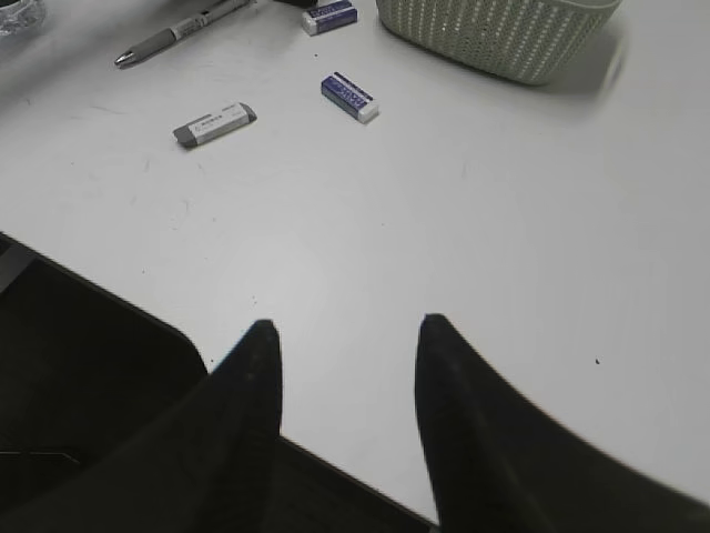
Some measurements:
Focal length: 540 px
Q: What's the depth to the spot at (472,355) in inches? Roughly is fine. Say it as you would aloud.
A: Four inches
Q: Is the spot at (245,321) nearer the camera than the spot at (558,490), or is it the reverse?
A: The spot at (558,490)
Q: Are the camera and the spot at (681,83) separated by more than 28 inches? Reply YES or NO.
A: NO
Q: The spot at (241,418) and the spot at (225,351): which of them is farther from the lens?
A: The spot at (225,351)
